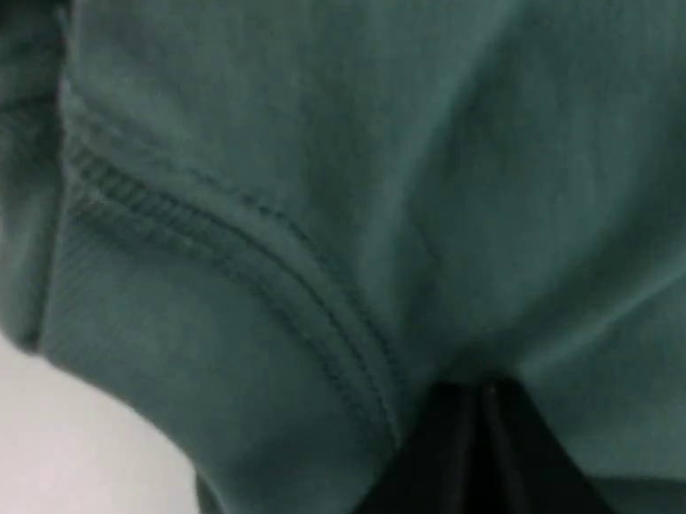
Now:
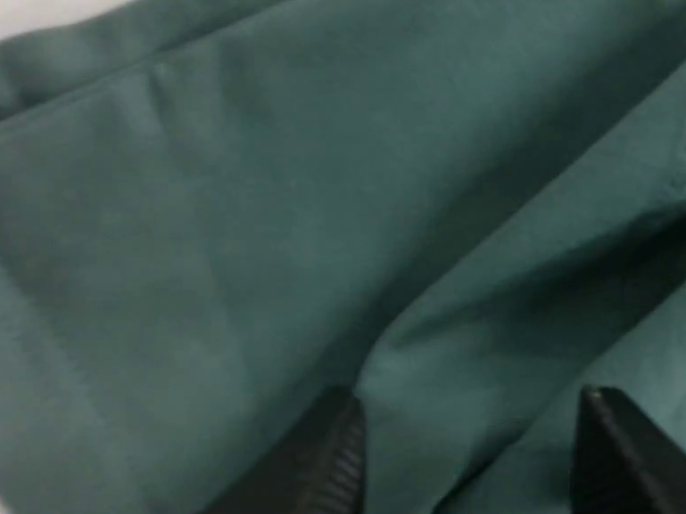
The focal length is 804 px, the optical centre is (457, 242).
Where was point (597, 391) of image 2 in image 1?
on the gripper
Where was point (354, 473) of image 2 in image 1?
on the gripper
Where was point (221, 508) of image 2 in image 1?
on the gripper
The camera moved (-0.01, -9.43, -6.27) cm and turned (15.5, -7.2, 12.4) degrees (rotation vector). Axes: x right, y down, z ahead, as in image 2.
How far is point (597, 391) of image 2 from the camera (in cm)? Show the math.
In image 1: it moves with the camera, so can't triangulate
Depth: about 11.2 cm
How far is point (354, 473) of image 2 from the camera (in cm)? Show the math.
In image 1: it moves with the camera, so can't triangulate
Depth: about 10.3 cm
